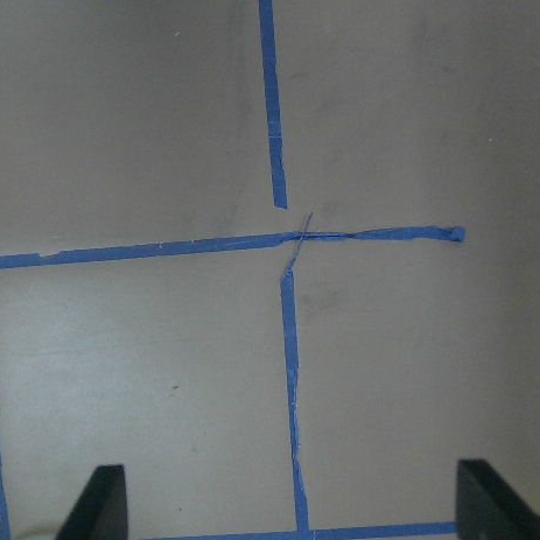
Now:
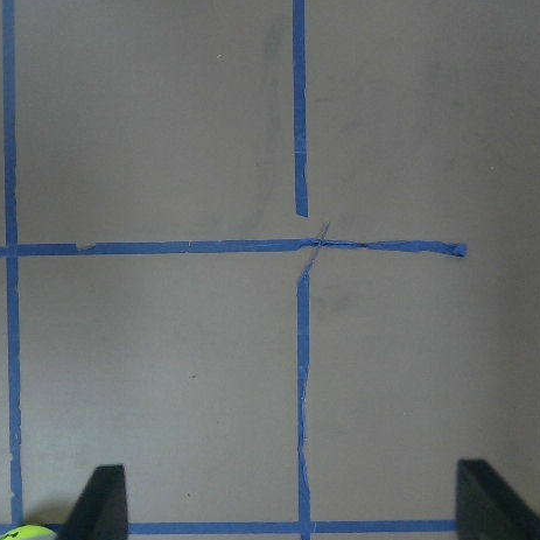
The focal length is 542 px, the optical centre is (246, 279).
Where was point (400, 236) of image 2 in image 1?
[390, 223]
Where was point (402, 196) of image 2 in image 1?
[391, 178]
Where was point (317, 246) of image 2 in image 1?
[300, 240]
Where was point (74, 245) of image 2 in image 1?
[37, 255]
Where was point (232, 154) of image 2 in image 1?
[200, 144]
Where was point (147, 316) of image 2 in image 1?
[121, 326]
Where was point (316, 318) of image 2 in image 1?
[303, 318]
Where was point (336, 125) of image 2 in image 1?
[313, 103]
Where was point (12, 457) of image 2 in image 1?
out of view
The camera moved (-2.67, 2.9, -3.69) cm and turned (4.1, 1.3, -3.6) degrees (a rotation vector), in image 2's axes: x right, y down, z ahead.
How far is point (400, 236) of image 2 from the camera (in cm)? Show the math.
Match in image 1: (390, 223)
Lens distortion: small
With the camera's turn undone = (390, 223) rotated by (-4.1, -1.3, 3.6) degrees = (378, 271)
Shift in y = 271 - 236 = 35 px
Pixels from centre = 271 - 279 = -8 px
Depth = (focal length · move down - pixels from centre · move ahead) / shift = (542 · 2.9 - (-8) · (-3.69)) / 35 = (1571.8 - 29.52) / 35 = 1542.28 / 35 = 44.1 cm
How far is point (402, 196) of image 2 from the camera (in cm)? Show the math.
Match in image 1: (391, 178)
Lens distortion: small
With the camera's turn undone = (391, 178) rotated by (-4.1, -1.3, 3.6) degrees = (381, 227)
Shift in y = 227 - 196 = 31 px
Pixels from centre = 227 - 279 = -52 px
Depth = (focal length · move down - pixels from centre · move ahead) / shift = (542 · 2.9 - (-52) · (-3.69)) / 31 = (1571.8 - 191.88) / 31 = 1379.92 / 31 = 44.5 cm
